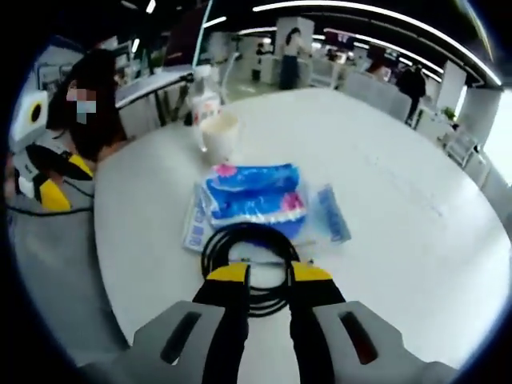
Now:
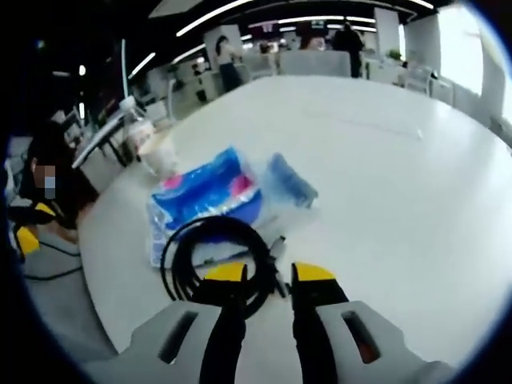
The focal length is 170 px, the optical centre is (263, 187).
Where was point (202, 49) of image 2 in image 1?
[272, 31]
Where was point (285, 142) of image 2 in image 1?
[334, 173]
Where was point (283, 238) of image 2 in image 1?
[312, 262]
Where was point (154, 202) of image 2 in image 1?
[204, 186]
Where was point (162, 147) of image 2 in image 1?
[227, 134]
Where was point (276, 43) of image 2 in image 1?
[345, 55]
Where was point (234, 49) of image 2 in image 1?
[302, 44]
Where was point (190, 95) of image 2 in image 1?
[245, 70]
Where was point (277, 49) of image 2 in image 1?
[344, 61]
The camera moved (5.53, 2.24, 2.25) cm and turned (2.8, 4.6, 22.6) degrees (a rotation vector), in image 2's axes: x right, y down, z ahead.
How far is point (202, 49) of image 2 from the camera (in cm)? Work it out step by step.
In image 1: (272, 31)
Lens distortion: too large to triangulate
Depth by eye: about 299.1 cm
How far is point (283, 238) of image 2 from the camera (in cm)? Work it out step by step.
In image 1: (312, 262)
Lens distortion: too large to triangulate
Depth by eye: about 16.1 cm
